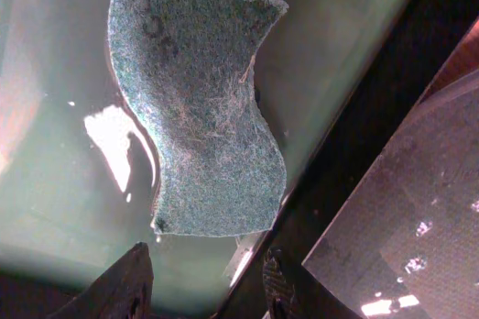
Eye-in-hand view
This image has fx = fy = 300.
Q1. How far must you still advance to be level with the green sponge @ 197,117?
A1. Around 2.0 inches.

Q2. To aim at the green sponge @ 197,117, where should the TCP go, across and up or down?
A2. 0.2 inches to the left, 1.2 inches up.

